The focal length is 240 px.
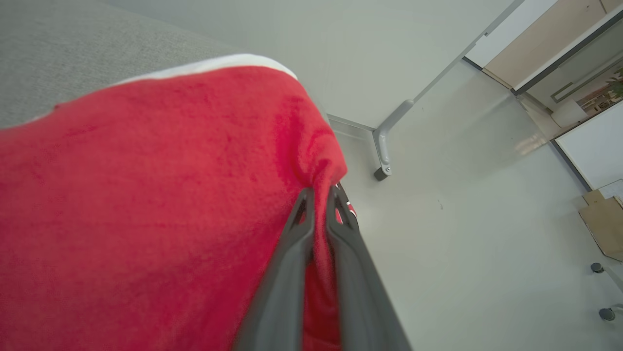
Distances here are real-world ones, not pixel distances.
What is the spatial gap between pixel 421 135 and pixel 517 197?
879mm

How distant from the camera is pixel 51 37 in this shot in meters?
0.18

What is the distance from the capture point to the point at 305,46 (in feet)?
2.09

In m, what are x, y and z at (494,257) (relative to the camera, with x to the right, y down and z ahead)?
(0.925, 0.422, 1.178)

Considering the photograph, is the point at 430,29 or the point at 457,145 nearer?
the point at 430,29

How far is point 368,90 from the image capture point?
0.78 metres

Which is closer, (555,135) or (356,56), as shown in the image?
(356,56)

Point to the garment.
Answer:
(146, 220)

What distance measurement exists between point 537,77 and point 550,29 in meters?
0.61

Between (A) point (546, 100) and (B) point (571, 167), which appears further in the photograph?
(A) point (546, 100)

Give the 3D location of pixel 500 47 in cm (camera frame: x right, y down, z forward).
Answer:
(237.8, -157.9, 290.5)

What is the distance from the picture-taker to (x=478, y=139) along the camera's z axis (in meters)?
1.86

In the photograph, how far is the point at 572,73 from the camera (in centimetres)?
291.3

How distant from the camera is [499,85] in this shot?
3.11 metres

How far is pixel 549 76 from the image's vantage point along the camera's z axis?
3043 millimetres

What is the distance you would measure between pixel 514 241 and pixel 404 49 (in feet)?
4.39

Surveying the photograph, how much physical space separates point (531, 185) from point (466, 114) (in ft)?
2.50

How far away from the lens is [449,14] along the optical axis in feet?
1.96
